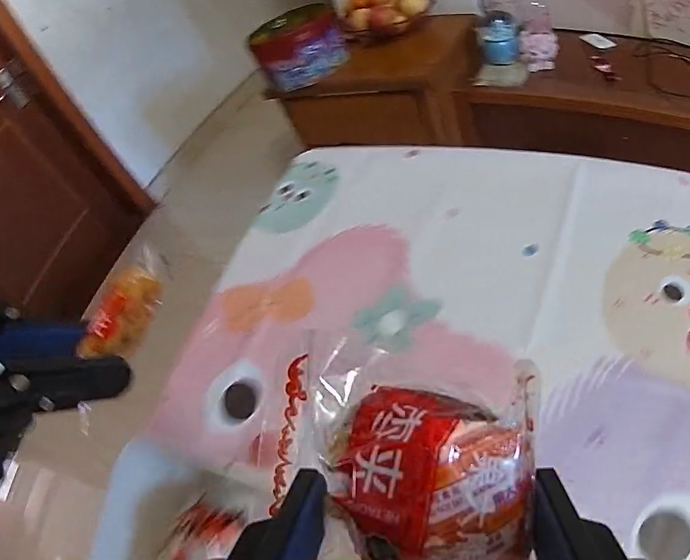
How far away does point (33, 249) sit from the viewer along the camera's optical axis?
1833 millimetres

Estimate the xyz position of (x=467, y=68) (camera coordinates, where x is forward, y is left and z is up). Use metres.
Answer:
(1.166, -0.303, 0.579)

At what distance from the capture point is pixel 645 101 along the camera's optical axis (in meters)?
0.896

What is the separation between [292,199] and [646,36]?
47.58 inches

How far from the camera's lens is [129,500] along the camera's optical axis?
31.5 cm

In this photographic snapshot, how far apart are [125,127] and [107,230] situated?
1.609ft

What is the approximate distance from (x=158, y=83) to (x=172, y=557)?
2255 mm

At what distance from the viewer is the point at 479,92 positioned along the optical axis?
1.114 m

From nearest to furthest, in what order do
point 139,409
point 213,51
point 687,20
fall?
1. point 687,20
2. point 139,409
3. point 213,51

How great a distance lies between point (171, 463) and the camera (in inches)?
13.68

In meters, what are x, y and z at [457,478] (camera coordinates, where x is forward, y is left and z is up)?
(0.089, -0.022, -0.040)

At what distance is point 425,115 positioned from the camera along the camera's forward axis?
1104mm

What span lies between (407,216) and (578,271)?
17.8cm

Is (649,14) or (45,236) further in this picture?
(45,236)

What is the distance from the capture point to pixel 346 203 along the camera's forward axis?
0.517 metres

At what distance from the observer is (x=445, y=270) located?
16.23 inches

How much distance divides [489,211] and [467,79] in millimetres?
885

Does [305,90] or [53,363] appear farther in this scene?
[305,90]

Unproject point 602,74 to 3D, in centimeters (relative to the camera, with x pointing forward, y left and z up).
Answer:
(100.5, -61.7, 55.1)

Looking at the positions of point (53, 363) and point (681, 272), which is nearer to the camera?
point (53, 363)

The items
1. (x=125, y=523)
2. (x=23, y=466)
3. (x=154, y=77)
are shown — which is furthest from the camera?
(x=154, y=77)

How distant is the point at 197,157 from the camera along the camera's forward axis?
2.277 metres

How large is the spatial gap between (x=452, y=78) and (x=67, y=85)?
63.08 inches
